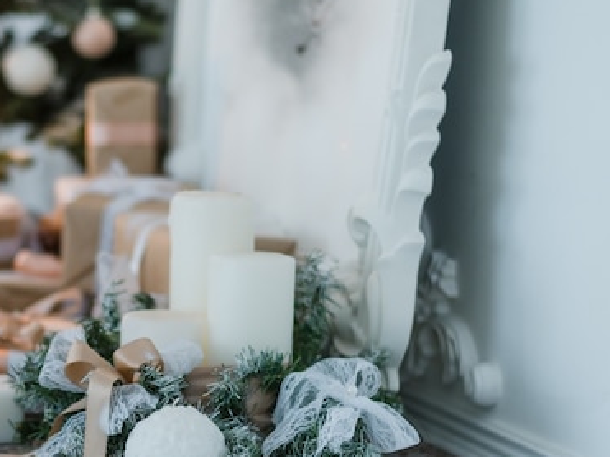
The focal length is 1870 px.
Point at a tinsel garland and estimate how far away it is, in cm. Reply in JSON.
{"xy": [221, 400], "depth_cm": 150.0}
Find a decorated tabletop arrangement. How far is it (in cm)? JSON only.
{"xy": [219, 387], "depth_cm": 149.9}
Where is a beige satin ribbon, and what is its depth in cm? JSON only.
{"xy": [101, 395], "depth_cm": 147.9}
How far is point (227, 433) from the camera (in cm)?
147.3
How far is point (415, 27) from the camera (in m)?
1.57
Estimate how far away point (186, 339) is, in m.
1.57
